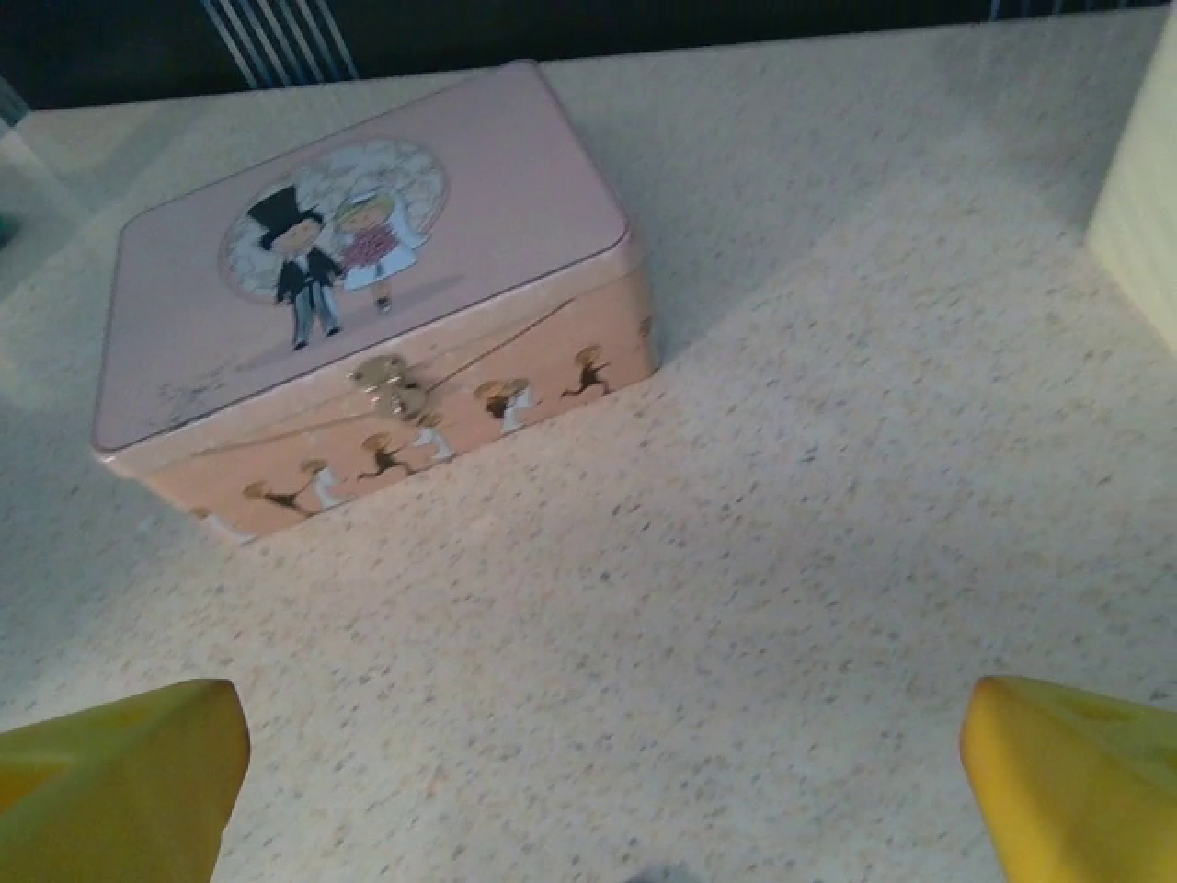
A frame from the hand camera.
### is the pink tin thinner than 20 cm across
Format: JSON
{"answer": false}

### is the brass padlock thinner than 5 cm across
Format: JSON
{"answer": true}

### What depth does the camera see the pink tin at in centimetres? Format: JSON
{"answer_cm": 30.4}

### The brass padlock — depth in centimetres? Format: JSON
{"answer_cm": 29.7}

